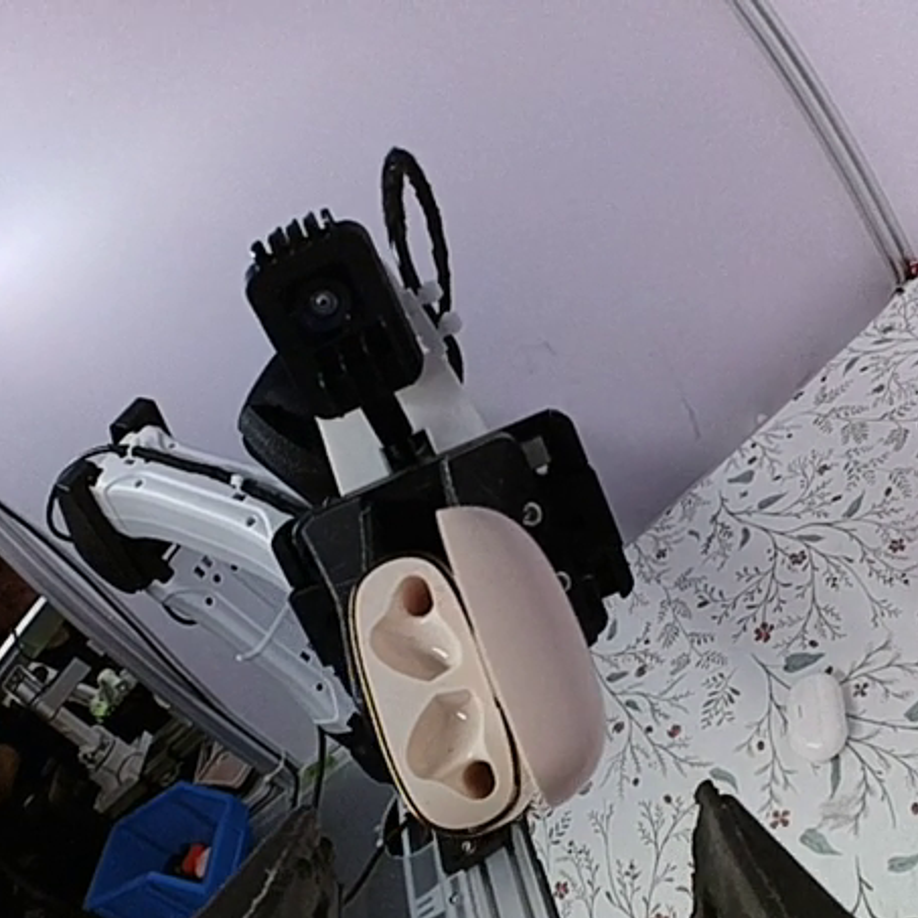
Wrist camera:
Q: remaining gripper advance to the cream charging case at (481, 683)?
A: 1.8cm.
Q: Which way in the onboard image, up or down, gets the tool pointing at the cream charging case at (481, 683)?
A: Up.
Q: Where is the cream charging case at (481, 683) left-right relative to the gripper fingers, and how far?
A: Left 0.5cm.
